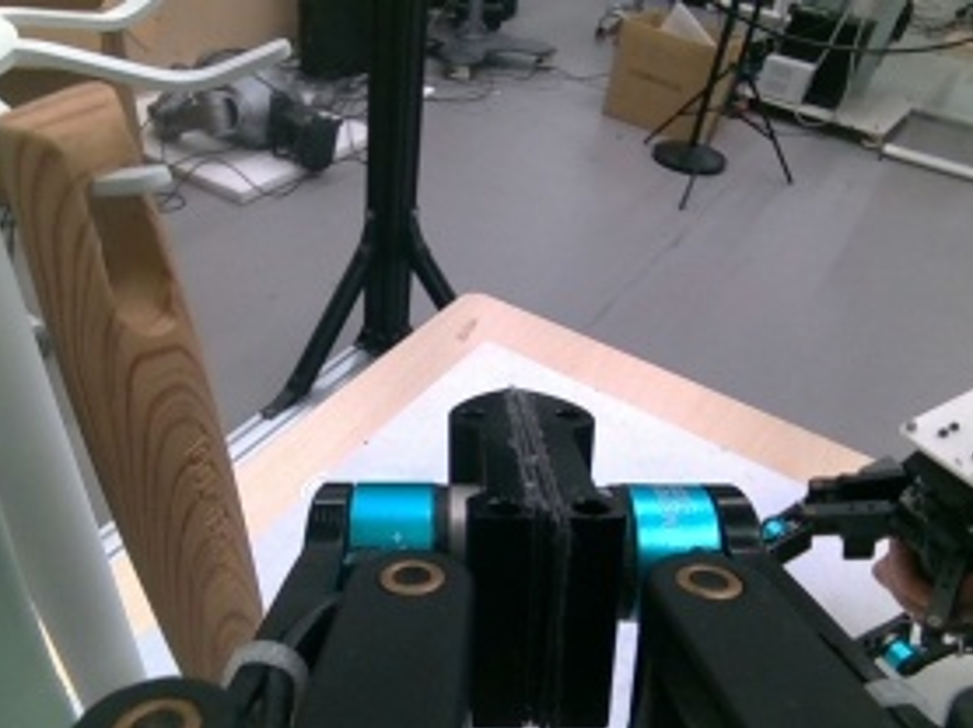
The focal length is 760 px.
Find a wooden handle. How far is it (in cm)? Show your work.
Pixel: (117, 323)
Endpoints: (75, 404), (202, 364)
Span in the image = sqrt((202 - 75)^2 + (404 - 364)^2) = 133 px
True span ≈ 1.8 cm
Depth = focal length * true span / span in the image = 760 * 1.8 / 133 = 10.3 cm
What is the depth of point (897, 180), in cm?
279.4
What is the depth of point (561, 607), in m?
0.082
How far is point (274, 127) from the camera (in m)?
2.381
